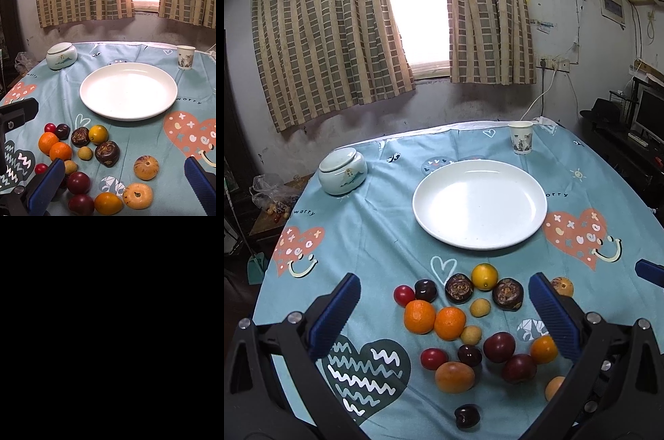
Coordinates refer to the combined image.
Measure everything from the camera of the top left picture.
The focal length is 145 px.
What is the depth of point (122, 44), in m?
0.66
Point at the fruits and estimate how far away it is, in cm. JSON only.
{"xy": [83, 156], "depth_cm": 25.2}
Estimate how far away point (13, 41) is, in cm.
105.5
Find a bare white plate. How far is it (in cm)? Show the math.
Pixel: (128, 90)
Edge pixels: (79, 91), (177, 91)
Apparent size = 177 − 79 = 98 px
Real size ≈ 24.7 cm
Distance from the camera = focal length × real size ÷ apparent size = 145 × 24.7 ÷ 98 = 36.5 cm
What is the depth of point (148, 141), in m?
0.28
